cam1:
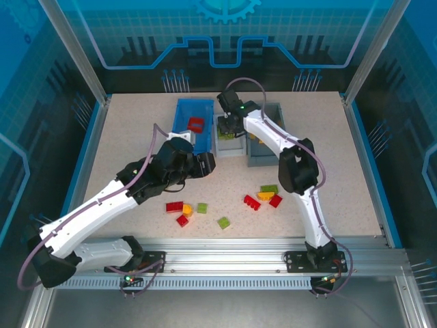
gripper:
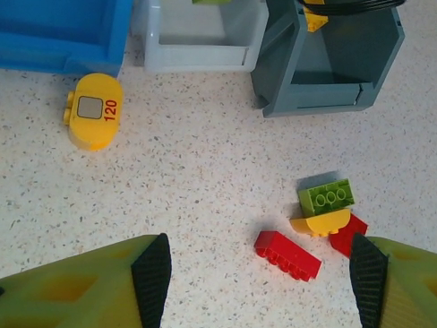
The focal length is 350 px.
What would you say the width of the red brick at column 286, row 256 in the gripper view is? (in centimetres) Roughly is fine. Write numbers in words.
Three centimetres
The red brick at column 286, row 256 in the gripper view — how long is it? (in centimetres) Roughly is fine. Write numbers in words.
Seven centimetres
